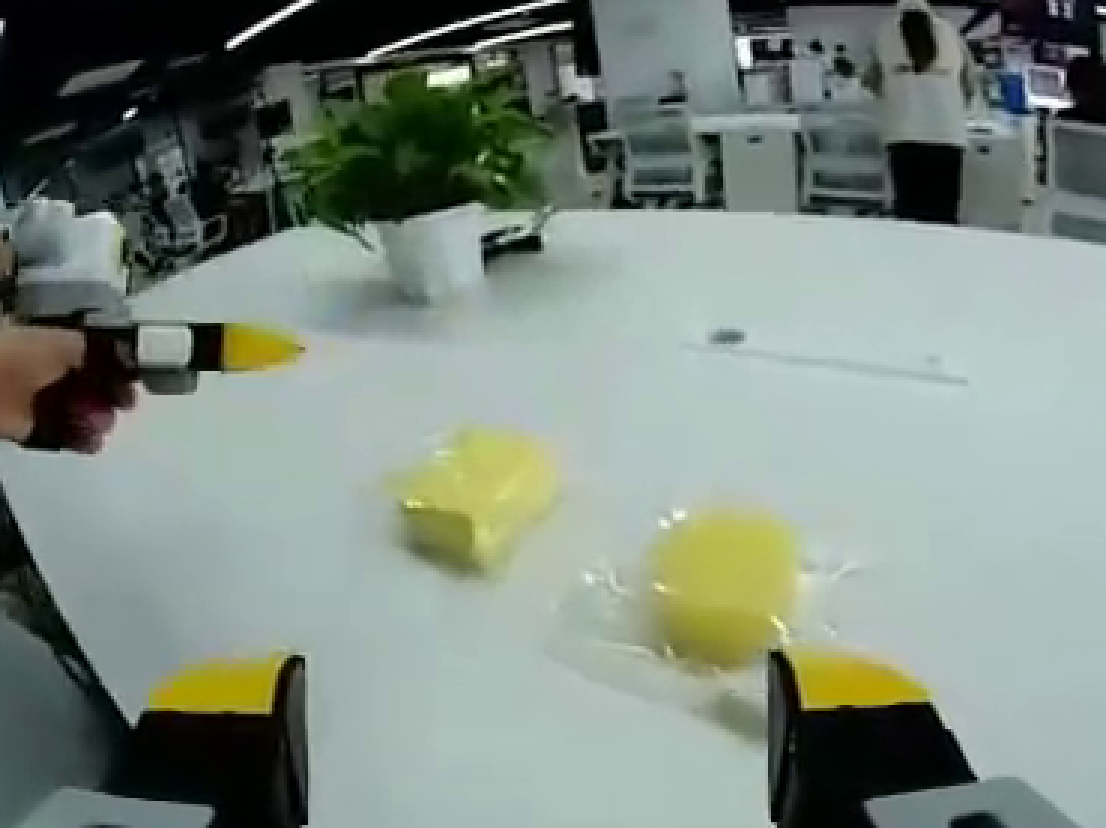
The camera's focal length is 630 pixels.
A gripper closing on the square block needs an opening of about 10.3 cm.
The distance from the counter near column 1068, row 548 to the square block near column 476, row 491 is 38.0 cm.
